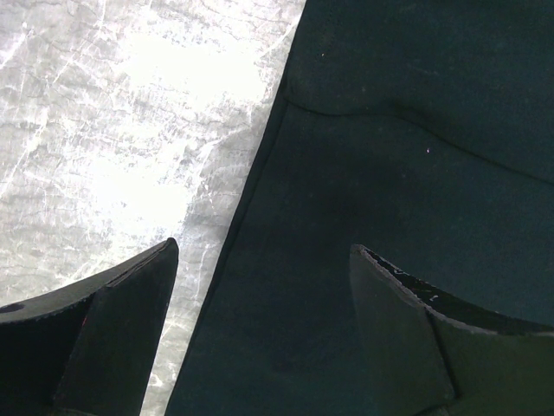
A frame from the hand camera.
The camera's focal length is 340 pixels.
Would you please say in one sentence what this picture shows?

It shows a close view of a gripper's two dark fingers above a dark cloth spread over a shiny, light grey surface.

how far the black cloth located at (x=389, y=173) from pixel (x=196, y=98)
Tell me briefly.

Approximately 12.8 cm.

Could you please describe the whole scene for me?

A dark, nearly black piece of fabric with a slight crease covers most of the view, lying on a pale grey, scratched or marbled-looking surface. Bright reflections of light show on the uncovered part at the left. Two dark gripper fingers reach in from the bottom corners.

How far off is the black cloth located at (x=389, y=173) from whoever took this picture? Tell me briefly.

The black cloth located at (x=389, y=173) sits about 21.6 cm away.

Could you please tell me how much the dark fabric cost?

Sorry, the photo can't show its price.

